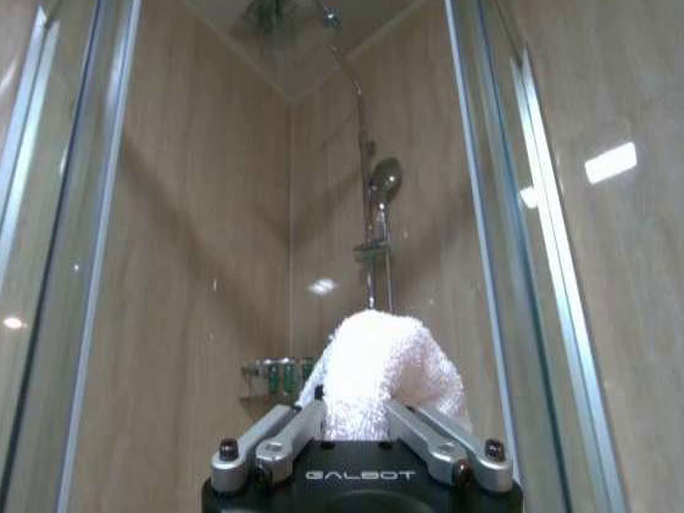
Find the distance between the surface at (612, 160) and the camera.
I'd estimate 0.873 metres.
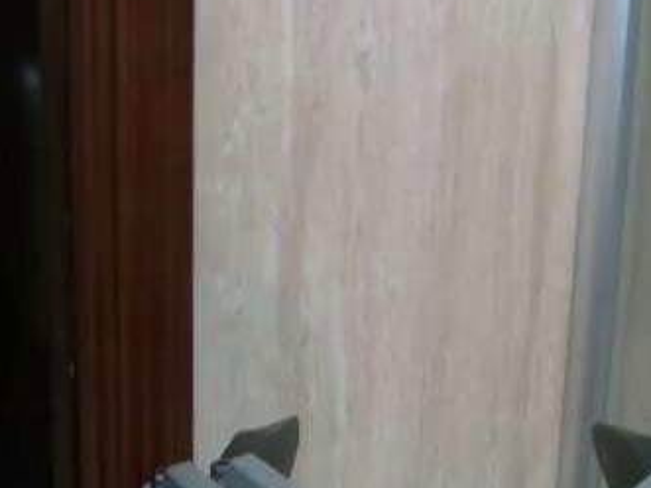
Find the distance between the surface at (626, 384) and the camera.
I'd estimate 0.686 metres.
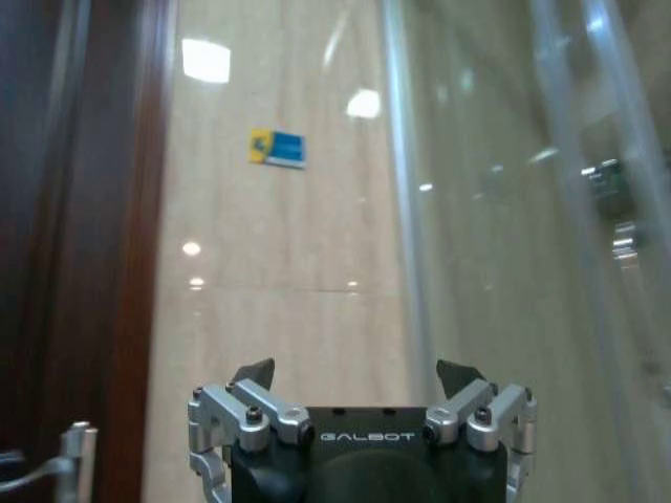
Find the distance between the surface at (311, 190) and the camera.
I'd estimate 0.736 metres.
